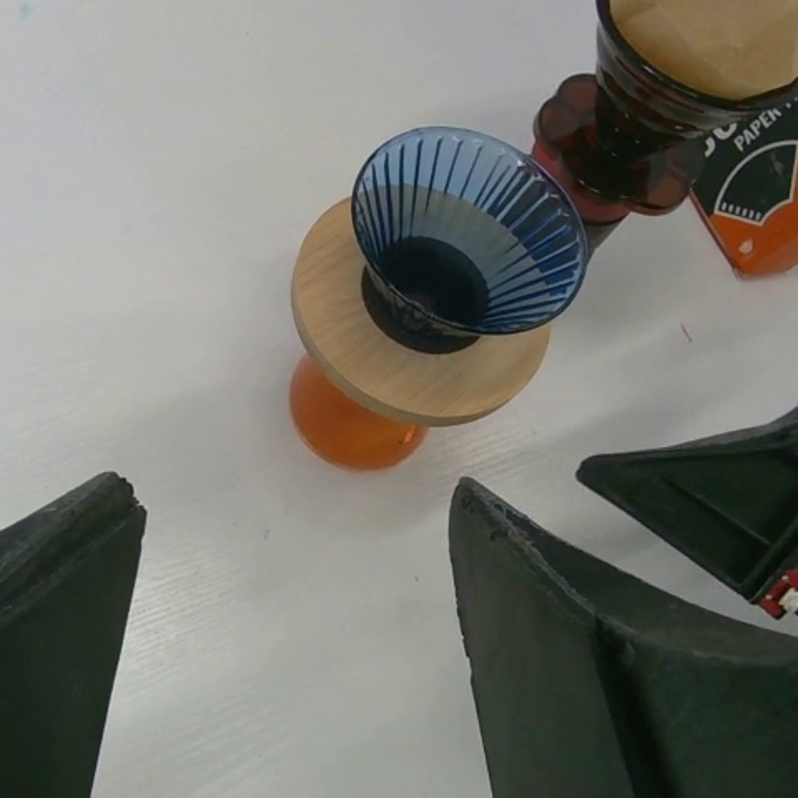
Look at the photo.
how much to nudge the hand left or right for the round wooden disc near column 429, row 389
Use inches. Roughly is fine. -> Around 2 in to the right.
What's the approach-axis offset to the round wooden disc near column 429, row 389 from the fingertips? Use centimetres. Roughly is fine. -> It's 12 cm.
